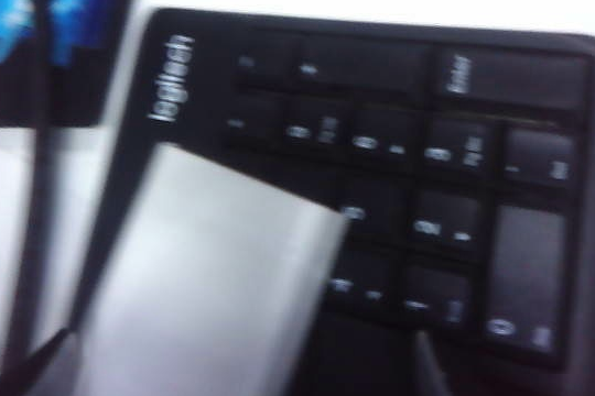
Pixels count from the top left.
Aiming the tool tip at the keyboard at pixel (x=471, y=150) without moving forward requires 0.054 meters to the right and 0.015 meters up.
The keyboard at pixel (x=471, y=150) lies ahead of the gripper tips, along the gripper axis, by 0.045 meters.
